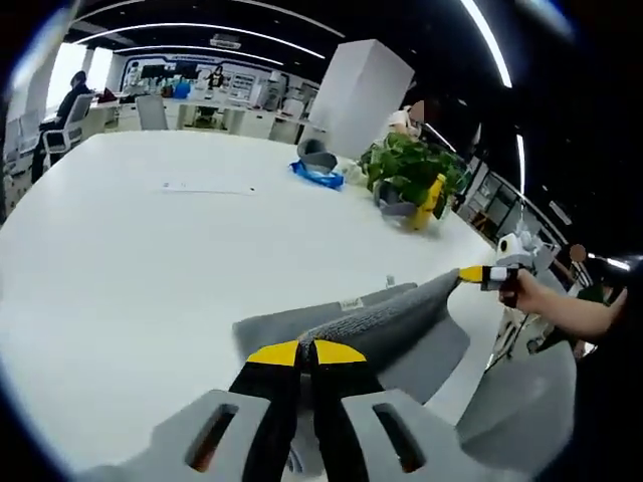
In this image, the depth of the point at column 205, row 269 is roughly 9.7in.
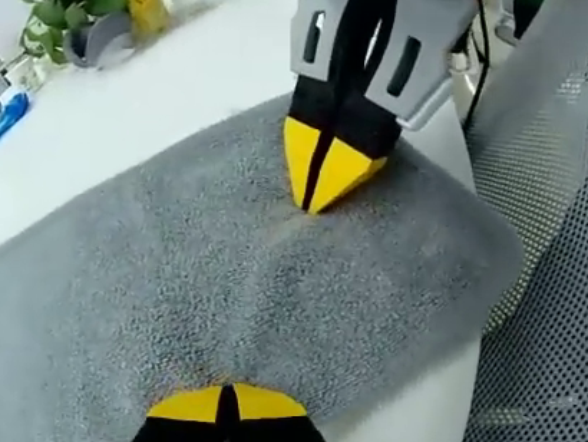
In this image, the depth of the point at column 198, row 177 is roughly 7.2in.
